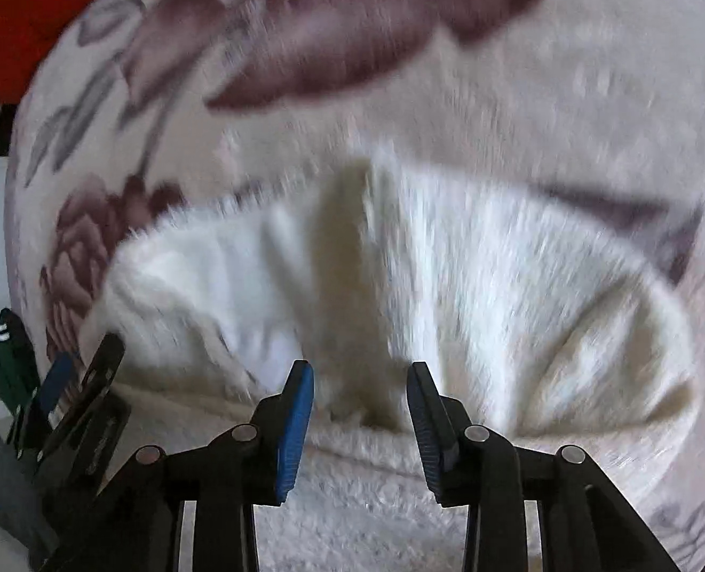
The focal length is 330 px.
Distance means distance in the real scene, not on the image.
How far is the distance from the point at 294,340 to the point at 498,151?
11.5 cm

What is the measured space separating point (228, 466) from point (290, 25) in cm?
19.0

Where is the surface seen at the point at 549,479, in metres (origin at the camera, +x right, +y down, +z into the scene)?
(0.047, 0.046, 0.058)

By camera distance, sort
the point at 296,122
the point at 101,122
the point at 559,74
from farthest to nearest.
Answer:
the point at 101,122, the point at 296,122, the point at 559,74

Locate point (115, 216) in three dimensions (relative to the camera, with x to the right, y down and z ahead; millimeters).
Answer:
(-178, -52, 195)

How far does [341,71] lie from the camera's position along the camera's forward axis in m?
0.13

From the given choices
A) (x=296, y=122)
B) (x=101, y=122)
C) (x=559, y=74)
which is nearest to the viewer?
(x=559, y=74)

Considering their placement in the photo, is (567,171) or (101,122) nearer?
(567,171)

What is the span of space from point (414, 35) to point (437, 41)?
1.1cm

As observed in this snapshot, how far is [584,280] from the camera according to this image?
10.4 cm

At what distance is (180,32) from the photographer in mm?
158

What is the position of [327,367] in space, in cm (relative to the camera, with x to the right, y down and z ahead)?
(-1.0, 3.3, 13.1)

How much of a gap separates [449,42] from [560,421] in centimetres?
16.6

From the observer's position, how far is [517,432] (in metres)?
0.11

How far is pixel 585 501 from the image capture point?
47 mm

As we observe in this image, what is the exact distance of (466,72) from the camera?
0.11 metres

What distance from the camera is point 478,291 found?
0.11 metres

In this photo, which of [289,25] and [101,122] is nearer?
[289,25]

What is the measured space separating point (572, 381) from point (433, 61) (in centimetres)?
14.3

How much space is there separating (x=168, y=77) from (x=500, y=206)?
0.22m

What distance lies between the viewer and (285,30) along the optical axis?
0.13 meters

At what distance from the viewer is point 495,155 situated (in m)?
0.12

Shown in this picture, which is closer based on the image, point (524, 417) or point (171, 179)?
point (524, 417)
